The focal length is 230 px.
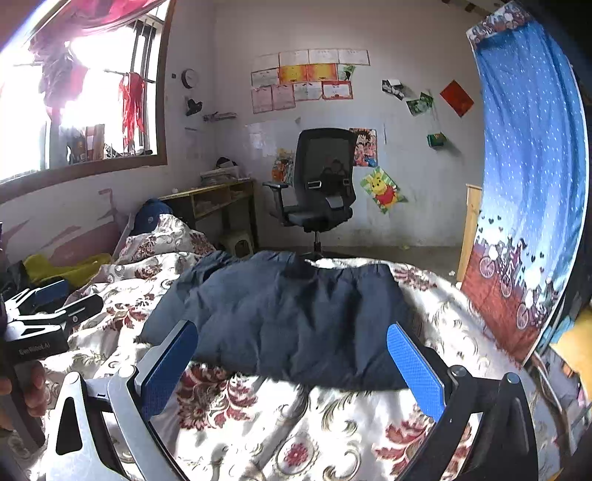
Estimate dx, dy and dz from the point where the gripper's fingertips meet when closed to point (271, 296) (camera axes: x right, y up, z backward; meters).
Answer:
(-0.040, -0.032, -0.269)

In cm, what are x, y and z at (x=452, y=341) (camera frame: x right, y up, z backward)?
(30.3, -16.0, -33.5)

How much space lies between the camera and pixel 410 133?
5.533 ft

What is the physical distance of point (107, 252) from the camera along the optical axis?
0.884m

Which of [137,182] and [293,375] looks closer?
[293,375]

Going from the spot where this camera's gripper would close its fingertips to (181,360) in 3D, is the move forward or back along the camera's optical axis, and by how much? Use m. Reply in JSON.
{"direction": "back", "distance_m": 0.041}

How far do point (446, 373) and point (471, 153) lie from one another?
2561 millimetres

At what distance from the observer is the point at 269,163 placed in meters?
2.024

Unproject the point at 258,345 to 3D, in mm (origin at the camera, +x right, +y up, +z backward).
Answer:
(-55, -140, -340)

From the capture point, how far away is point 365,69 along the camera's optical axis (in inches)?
59.59

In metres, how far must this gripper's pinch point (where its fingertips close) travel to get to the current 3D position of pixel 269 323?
0.246

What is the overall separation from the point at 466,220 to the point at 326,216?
1012mm

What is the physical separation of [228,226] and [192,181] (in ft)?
2.302

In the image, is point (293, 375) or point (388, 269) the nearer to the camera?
point (293, 375)

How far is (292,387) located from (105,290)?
2.003 ft

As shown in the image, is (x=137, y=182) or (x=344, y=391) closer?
(x=344, y=391)

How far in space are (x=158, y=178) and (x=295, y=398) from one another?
1531 mm

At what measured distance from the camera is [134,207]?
3.533 feet

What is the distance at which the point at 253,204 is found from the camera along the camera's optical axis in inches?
85.79

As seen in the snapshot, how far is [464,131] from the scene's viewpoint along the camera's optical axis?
1.524m

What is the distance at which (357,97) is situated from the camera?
1650 mm

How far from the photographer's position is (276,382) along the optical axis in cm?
36.7

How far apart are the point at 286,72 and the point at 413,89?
1.227 meters

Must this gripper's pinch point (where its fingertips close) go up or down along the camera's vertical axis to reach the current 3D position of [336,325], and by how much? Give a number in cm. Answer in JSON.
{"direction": "down", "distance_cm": 7.7}

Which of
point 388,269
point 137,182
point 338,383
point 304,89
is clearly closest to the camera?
point 338,383

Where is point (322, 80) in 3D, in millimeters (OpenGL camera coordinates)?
(267, 1650, -1636)

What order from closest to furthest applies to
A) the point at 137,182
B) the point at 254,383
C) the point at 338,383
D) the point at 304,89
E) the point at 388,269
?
1. the point at 338,383
2. the point at 254,383
3. the point at 388,269
4. the point at 137,182
5. the point at 304,89
